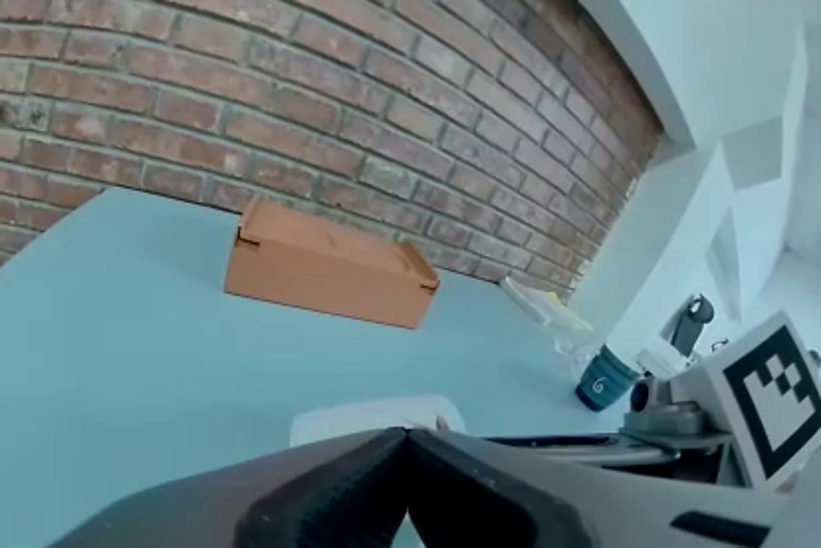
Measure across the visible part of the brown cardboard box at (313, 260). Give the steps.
Actual size ≈ 23.5 cm
Endpoints: (232, 244), (438, 285)
Size in the image = √((438 − 232)² + (285 − 244)²) = 210 px
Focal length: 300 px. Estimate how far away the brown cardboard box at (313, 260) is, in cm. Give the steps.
Depth = focal length × actual size / size in the image = 300 × 23.5 / 210 = 33.6 cm
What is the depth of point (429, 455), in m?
0.093
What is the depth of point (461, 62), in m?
0.456
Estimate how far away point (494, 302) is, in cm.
63.8
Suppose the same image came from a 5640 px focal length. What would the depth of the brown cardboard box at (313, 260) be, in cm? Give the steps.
Depth = focal length × actual size / size in the image = 5640 × 23.5 / 210 = 631.1 cm
